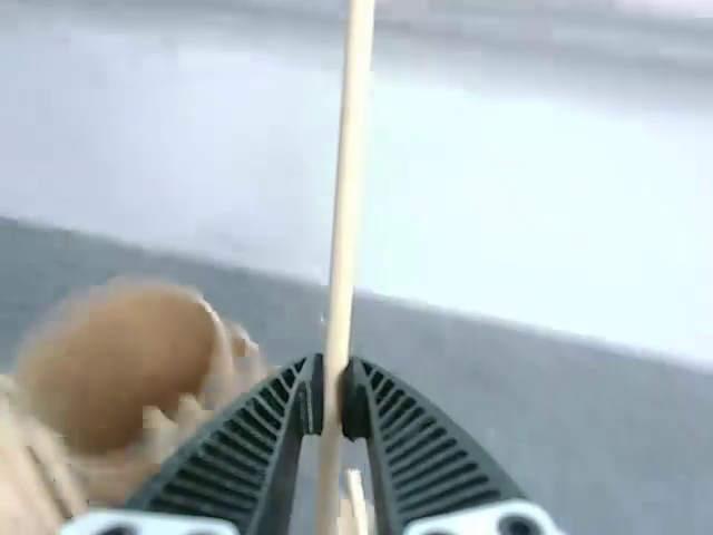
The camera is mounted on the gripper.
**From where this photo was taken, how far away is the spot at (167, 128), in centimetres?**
40.8 centimetres.

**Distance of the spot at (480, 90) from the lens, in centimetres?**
Around 32.4 centimetres.

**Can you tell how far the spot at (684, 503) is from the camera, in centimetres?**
That's 33.4 centimetres.

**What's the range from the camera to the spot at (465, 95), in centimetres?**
Somewhere near 32.8 centimetres.

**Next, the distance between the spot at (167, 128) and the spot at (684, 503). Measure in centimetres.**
Roughly 46.6 centimetres in a straight line.

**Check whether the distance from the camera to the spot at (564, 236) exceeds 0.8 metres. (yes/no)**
No.

